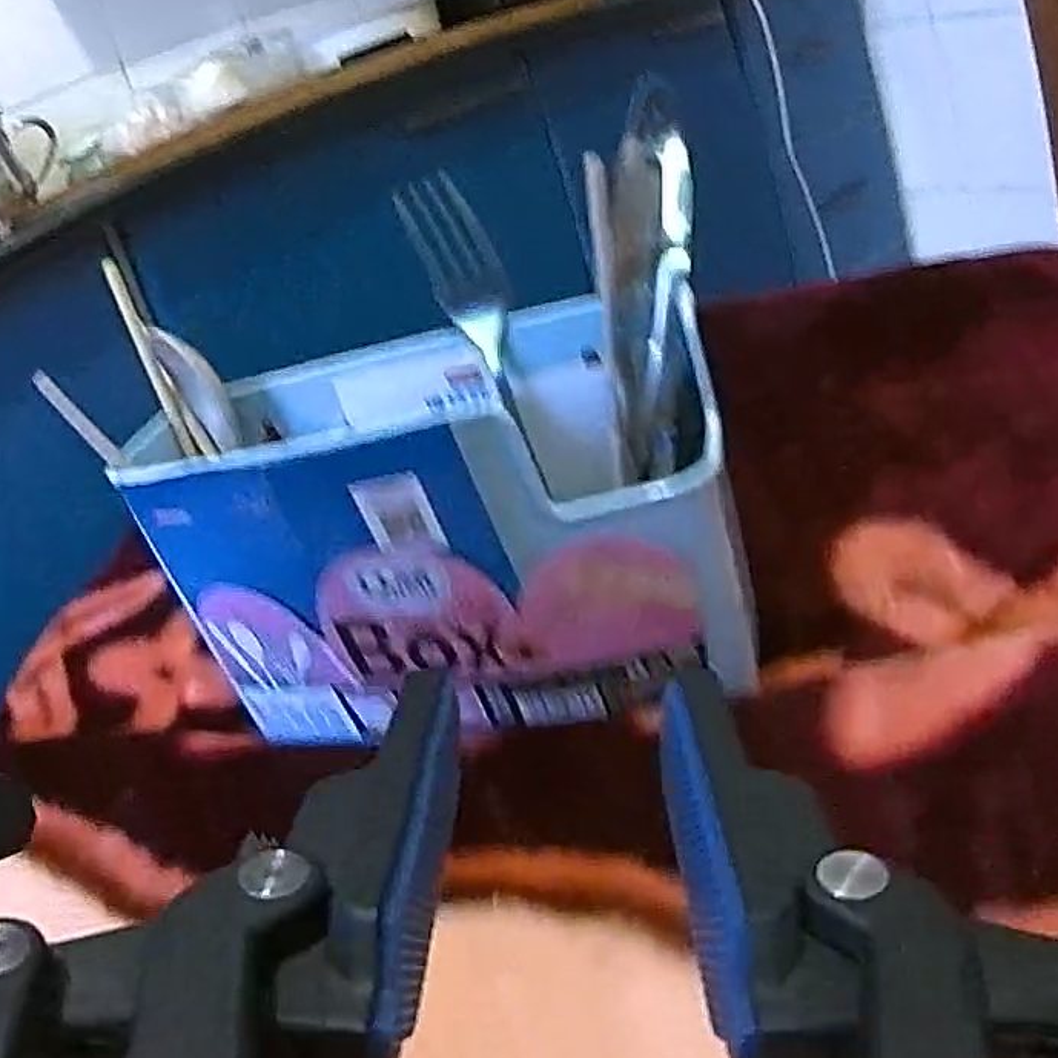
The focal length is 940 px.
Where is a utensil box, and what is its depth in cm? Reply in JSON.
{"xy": [401, 533], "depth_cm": 25.7}
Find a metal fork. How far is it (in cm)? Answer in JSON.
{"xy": [470, 284], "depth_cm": 29.7}
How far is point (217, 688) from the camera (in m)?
0.387
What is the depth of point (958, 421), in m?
0.371
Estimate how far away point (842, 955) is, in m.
0.071
